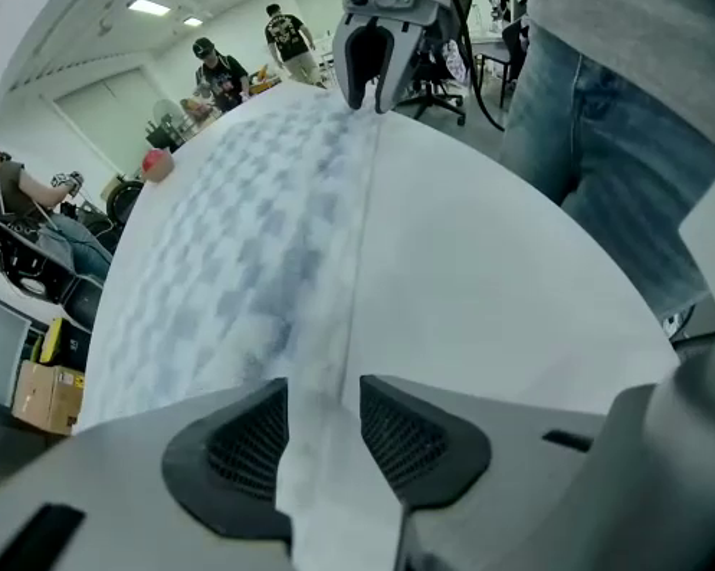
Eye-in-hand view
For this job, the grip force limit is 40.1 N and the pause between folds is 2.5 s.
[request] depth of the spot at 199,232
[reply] 20.4 cm.
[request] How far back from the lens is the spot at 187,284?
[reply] 17.0 cm.
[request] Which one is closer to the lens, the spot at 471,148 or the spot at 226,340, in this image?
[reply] The spot at 226,340.
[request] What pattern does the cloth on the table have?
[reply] Blue and white checks
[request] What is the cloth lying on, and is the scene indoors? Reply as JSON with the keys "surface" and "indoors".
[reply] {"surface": "white table", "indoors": true}
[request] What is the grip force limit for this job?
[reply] The grip force limit is 40.1 N.
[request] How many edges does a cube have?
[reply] A cube has 12 edges.
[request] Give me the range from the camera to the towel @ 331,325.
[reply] 13.5 cm.
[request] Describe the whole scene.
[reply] A gripper is at the near edge of a table with a piece of cloth laid out on it, and another gripper is at the far end. Someone in jeans stands close by on the right, and other people are further back in the room. Chairs, a cardboard box and other equipment can be seen around the table.
